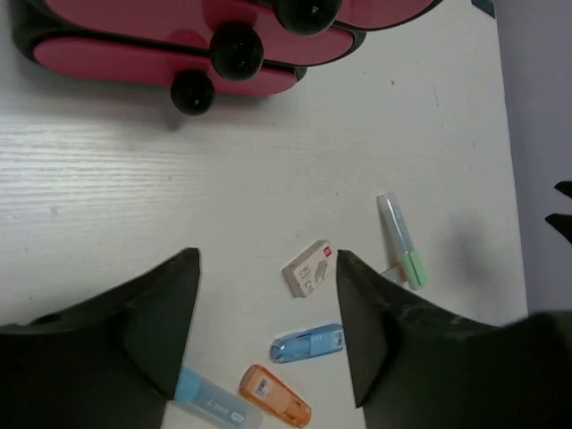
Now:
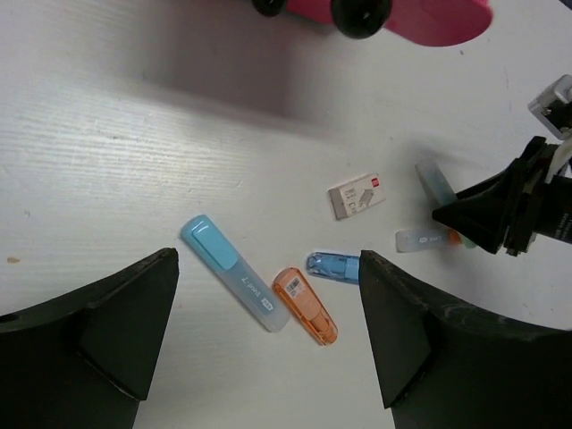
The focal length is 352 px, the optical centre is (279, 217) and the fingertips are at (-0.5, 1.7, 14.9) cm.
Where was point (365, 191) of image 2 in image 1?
[318, 264]
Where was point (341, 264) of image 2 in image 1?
[305, 343]
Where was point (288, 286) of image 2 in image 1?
[256, 389]
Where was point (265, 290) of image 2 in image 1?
[233, 403]
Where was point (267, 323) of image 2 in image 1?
out of view
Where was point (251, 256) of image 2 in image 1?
[213, 372]
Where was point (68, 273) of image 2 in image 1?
out of view
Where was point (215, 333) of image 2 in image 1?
out of view
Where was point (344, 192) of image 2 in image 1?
[298, 273]
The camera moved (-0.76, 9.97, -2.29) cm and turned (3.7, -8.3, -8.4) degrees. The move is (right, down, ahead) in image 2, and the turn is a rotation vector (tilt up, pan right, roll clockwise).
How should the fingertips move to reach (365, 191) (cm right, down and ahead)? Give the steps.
Match in image 1: (318, 264)
Lens distortion: small
With the camera's turn undone = (318, 264) rotated by (-3.7, 8.3, 8.4) degrees = (362, 298)
Shift in y = 298 - 191 = 107 px
Pixels from centre = 298 - 217 = 81 px
Depth = (focal length * move down - pixels from centre * move ahead) / shift = (352 * 9.97 - 81 * (-2.29)) / 107 = (3509.44 - (-185.49)) / 107 = 3694.93 / 107 = 34.5 cm
Right of the camera = (x - centre x) * depth / focal length = (365 - 279) * 34.5 / 352 = 8.4 cm
Down from the camera = (y - centre y) * depth / focal length = (191 - 217) * 34.5 / 352 = -2.5 cm
From the fingertips = (right, down, depth) - fingertips = (8.4, -2.5, 34.5) - (-0.5, 1.7, 14.9) = (8.9, -4.2, 19.6) cm
Is that point where the fingertips would close? no
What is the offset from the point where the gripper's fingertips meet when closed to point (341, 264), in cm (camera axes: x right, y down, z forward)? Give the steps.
Match in image 1: (305, 343)
Lens distortion: small
With the camera's turn undone = (305, 343) rotated by (-3.7, 8.3, 8.4) degrees = (337, 378)
Shift in y = 378 - 264 = 114 px
Pixels from centre = 378 - 217 = 161 px
Depth = (focal length * move down - pixels from centre * move ahead) / shift = (352 * 9.97 - 161 * (-2.29)) / 114 = (3509.44 - (-368.69)) / 114 = 3878.13 / 114 = 34.0 cm
Right of the camera = (x - centre x) * depth / focal length = (341 - 279) * 34.0 / 352 = 6.0 cm
Down from the camera = (y - centre y) * depth / focal length = (264 - 217) * 34.0 / 352 = 4.5 cm
From the fingertips = (right, down, depth) - fingertips = (6.0, 4.5, 34.0) - (-0.5, 1.7, 14.9) = (6.5, 2.8, 19.1) cm
Is that point where the fingertips would close? no
